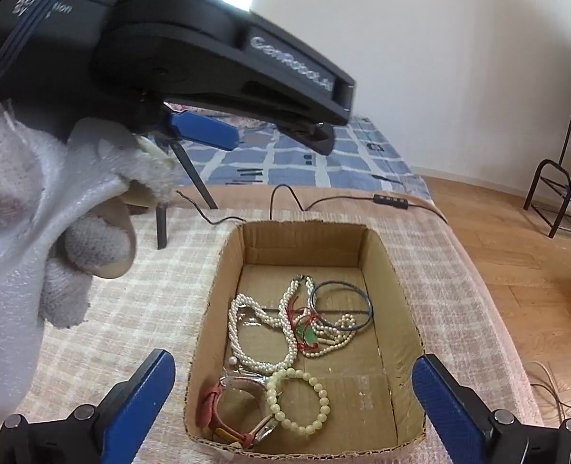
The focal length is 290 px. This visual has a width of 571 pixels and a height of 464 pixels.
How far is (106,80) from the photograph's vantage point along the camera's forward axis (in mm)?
64

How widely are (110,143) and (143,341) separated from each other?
260mm

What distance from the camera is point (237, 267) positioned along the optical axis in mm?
345

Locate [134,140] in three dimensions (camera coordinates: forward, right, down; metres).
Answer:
(0.088, -0.052, -0.033)

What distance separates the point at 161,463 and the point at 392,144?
1.73m

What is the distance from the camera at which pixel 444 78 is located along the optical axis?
1.30 metres

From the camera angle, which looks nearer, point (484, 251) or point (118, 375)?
point (118, 375)

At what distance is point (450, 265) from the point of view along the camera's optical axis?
37.7cm

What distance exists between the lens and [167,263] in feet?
1.26

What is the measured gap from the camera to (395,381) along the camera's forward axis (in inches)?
8.68

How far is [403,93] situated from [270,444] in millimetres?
1672

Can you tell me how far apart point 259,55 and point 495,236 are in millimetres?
1422

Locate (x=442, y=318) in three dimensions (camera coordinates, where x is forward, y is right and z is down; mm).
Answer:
(298, 185, 97)

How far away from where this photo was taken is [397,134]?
5.047ft

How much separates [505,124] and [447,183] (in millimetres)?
586

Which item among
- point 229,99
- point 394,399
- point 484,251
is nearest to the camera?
point 229,99

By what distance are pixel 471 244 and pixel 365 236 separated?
3.151 ft

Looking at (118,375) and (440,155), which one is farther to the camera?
(440,155)

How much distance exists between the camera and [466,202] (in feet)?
4.55

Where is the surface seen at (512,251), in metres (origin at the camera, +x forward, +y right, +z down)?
(1.006, 0.999, 0.053)

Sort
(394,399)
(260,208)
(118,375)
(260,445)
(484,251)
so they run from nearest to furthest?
(260,445)
(394,399)
(118,375)
(260,208)
(484,251)

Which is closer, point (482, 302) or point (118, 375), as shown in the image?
point (118, 375)

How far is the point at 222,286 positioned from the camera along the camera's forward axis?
287 mm
